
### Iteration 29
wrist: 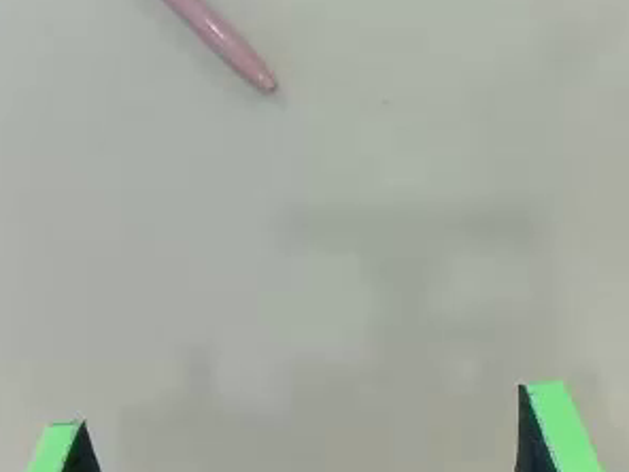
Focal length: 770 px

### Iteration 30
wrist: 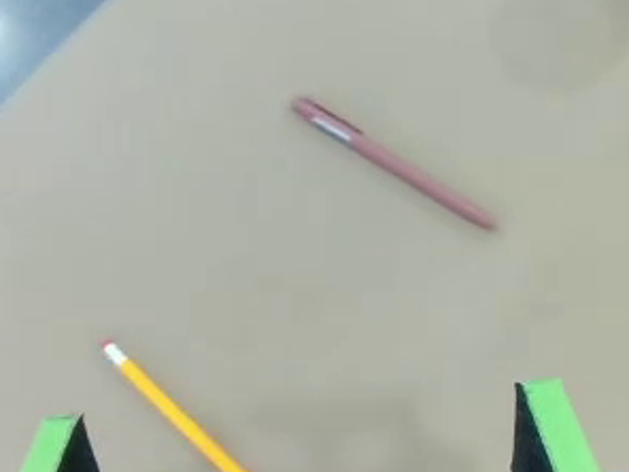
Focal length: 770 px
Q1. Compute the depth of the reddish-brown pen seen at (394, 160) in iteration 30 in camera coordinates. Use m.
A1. The reddish-brown pen seen at (394, 160) in iteration 30 sits about 0.446 m away.

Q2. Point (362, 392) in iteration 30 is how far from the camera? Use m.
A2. Point (362, 392) in iteration 30 sits about 0.419 m away.

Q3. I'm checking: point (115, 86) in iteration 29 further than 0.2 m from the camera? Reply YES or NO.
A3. YES

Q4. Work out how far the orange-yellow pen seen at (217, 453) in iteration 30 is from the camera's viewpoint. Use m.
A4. Depth: 0.411 m.

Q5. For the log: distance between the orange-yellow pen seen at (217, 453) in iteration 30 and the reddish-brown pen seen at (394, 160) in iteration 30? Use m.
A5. Straight line: 0.195 m.

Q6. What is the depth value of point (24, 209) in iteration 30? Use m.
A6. The depth is 0.468 m.

